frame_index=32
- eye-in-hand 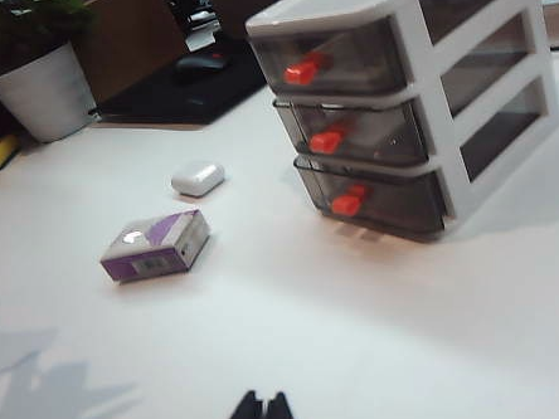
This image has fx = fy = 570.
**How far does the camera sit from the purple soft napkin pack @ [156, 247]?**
46.8 centimeters.

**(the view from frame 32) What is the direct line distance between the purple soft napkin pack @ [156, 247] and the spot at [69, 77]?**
68.4 centimeters.

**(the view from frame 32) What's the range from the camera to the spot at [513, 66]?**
39.5 centimeters.

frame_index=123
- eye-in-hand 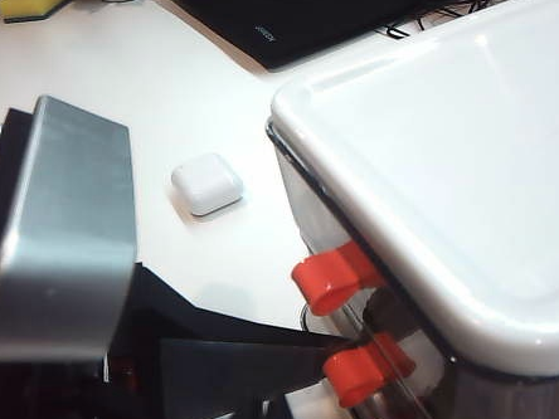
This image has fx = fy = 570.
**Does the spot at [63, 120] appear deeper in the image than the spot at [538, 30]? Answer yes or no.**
No.

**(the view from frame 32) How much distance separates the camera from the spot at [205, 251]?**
49.8 centimeters.

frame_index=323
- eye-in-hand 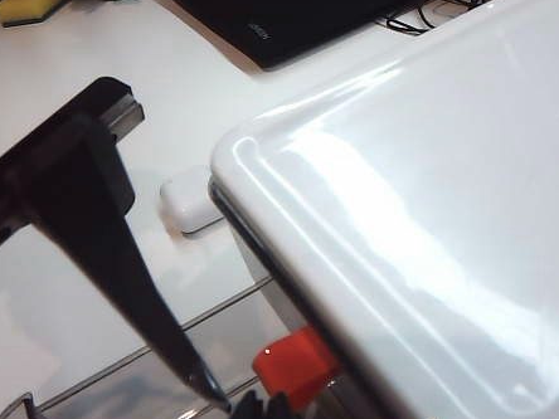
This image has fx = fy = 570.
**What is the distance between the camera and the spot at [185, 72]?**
60.4 centimeters.

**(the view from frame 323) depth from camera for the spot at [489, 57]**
18.4 centimeters.

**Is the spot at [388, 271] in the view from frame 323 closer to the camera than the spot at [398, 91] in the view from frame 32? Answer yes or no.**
Yes.

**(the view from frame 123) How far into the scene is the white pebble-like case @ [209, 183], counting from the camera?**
41.3 centimeters.

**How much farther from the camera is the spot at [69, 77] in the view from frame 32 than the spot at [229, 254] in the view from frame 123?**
65.6 centimeters.

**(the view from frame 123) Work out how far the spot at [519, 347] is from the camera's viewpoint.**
10.4 centimeters.

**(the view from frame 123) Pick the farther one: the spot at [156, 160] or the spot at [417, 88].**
The spot at [156, 160].

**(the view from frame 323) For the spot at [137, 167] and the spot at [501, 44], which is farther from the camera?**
The spot at [137, 167].

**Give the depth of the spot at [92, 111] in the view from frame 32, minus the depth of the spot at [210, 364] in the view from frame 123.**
82.6 centimeters.

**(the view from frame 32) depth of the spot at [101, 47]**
110.7 centimeters.

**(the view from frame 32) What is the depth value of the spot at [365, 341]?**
33.3 centimeters.

